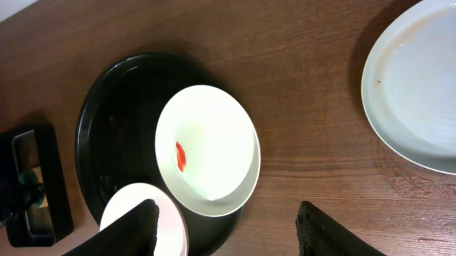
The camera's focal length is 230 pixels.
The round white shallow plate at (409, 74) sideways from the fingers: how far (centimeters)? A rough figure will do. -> 20 centimeters right.
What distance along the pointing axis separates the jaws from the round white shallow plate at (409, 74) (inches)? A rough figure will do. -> About 7 inches.
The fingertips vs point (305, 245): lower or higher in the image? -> Higher.
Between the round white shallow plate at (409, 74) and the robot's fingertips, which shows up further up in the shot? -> The round white shallow plate at (409, 74).
